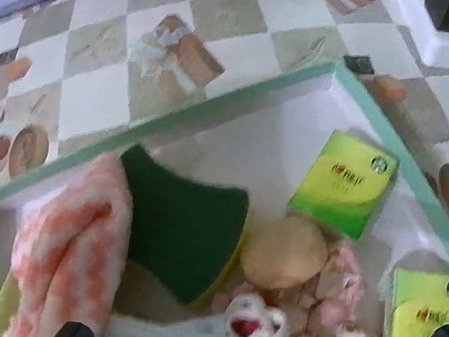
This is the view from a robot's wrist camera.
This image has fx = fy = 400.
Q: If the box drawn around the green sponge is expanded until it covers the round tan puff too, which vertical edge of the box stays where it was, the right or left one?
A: left
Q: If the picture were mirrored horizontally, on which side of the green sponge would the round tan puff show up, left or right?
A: left
